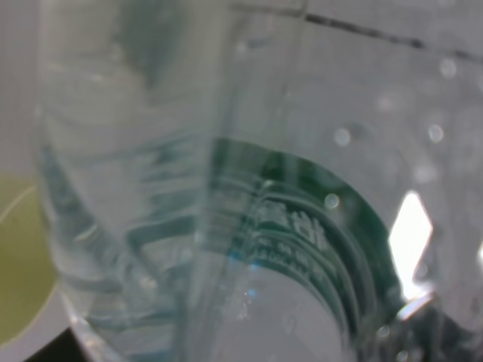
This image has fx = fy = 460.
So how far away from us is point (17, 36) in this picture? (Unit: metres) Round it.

~0.32 m

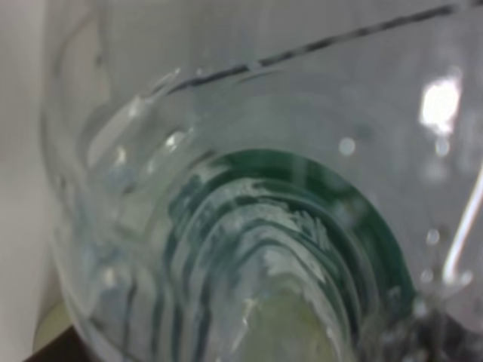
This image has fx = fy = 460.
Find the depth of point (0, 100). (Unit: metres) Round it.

~0.26 m

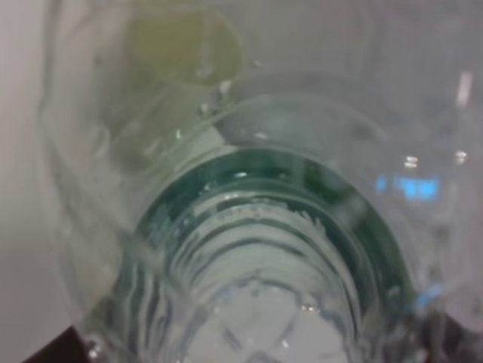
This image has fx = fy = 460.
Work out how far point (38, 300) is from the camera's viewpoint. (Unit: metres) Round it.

~0.30 m

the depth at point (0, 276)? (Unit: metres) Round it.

~0.29 m

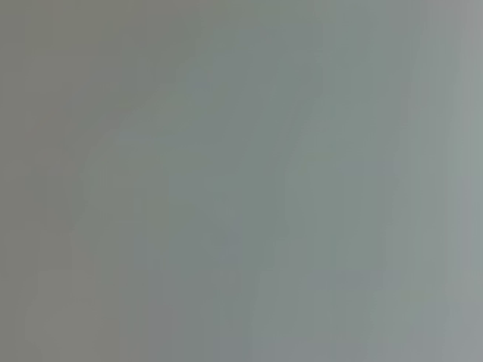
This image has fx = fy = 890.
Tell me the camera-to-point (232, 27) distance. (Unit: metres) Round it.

~0.44 m

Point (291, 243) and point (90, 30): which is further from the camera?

Point (90, 30)

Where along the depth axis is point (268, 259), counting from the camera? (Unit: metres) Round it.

~0.36 m

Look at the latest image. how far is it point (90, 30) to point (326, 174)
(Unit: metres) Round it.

~0.14 m

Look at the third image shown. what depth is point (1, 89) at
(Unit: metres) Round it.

~0.34 m

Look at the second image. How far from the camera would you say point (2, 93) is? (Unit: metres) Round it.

~0.26 m

